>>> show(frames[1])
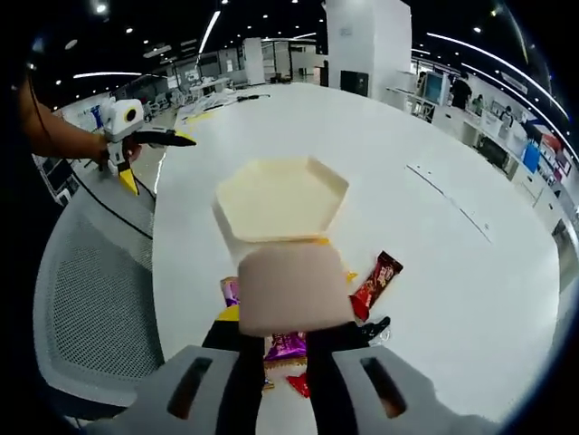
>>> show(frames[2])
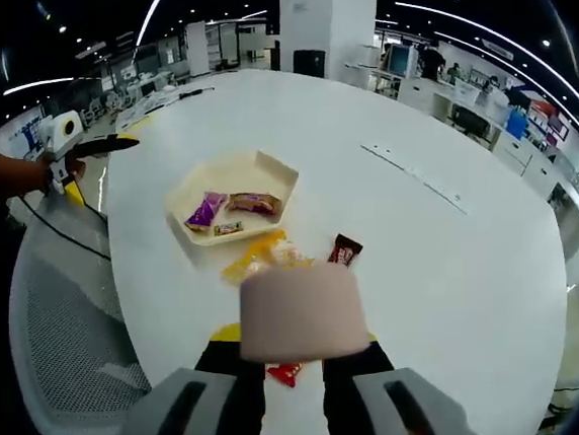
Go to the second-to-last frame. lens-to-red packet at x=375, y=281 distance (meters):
0.205
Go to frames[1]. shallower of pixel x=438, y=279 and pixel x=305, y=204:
pixel x=438, y=279
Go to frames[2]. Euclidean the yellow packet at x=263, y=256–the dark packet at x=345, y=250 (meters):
0.104
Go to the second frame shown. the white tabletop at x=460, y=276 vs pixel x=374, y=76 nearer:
white tabletop at x=460, y=276
